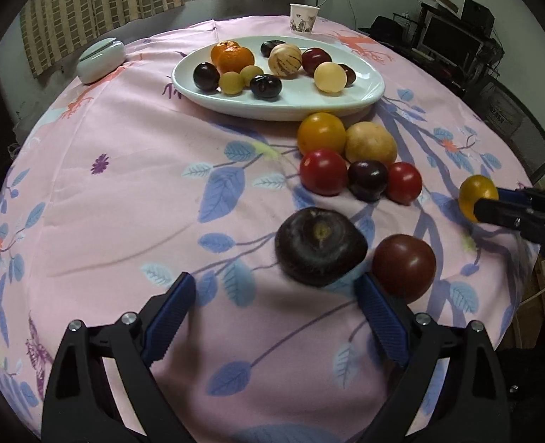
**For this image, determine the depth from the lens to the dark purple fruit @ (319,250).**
Approximately 106 millimetres.

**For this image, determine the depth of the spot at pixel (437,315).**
Approximately 95 millimetres.

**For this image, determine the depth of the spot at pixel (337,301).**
Approximately 109 millimetres.

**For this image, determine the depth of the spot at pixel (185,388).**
Approximately 81 millimetres.

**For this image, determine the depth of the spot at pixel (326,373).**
Approximately 87 millimetres.

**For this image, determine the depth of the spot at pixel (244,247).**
Approximately 126 millimetres.

